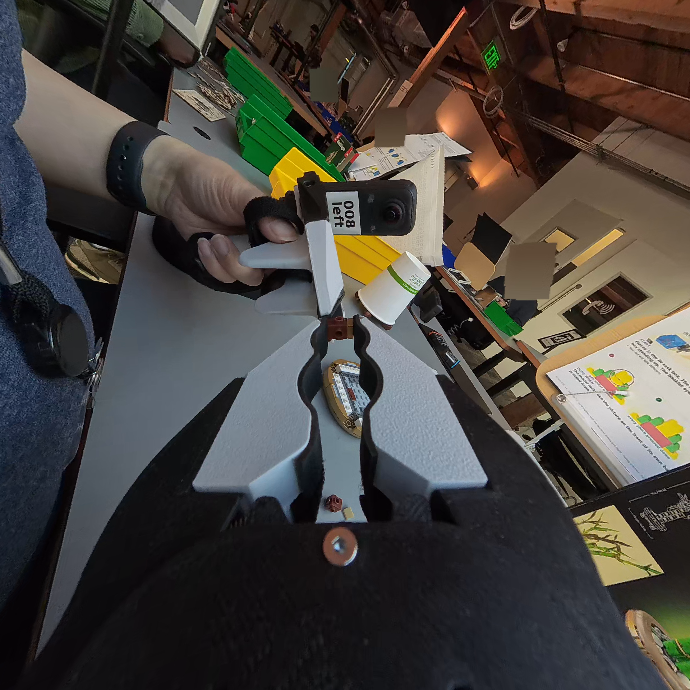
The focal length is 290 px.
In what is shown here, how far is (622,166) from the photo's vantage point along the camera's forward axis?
13.105ft

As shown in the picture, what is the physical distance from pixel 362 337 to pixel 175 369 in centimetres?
17.4

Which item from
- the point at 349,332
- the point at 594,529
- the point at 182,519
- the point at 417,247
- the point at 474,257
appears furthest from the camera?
the point at 474,257

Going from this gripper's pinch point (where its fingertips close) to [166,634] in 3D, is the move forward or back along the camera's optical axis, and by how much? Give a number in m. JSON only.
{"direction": "back", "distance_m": 0.112}

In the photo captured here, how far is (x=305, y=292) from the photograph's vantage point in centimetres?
20.0

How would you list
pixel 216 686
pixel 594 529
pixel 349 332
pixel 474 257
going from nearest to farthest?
1. pixel 216 686
2. pixel 349 332
3. pixel 594 529
4. pixel 474 257

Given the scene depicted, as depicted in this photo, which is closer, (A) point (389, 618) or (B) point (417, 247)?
(A) point (389, 618)

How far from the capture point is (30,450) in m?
0.116

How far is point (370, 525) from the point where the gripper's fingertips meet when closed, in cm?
11.0

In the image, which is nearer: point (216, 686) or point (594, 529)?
point (216, 686)

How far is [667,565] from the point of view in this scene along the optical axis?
0.959 ft

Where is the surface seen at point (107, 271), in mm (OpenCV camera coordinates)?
(-802, -249, 978)

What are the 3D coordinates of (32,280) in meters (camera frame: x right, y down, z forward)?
(-0.113, -0.023, 0.105)

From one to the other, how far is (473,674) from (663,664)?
0.449 metres

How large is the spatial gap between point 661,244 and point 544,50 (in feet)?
10.679

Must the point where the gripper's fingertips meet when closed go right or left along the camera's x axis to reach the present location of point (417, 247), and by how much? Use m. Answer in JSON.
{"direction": "right", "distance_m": 0.155}

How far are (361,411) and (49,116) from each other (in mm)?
338

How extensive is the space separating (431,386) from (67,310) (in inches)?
6.07

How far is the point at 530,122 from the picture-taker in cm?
474.7

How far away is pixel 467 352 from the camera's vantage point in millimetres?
4084

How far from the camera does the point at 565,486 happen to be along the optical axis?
1.876 m

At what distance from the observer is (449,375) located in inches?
25.04

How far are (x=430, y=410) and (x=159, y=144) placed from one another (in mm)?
263

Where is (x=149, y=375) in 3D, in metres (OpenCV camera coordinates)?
(-0.139, 0.022, 0.206)

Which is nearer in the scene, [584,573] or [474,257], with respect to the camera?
[584,573]

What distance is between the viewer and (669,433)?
16.50 inches

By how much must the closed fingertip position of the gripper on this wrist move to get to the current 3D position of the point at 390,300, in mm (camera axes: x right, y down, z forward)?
(80, -64, 352)
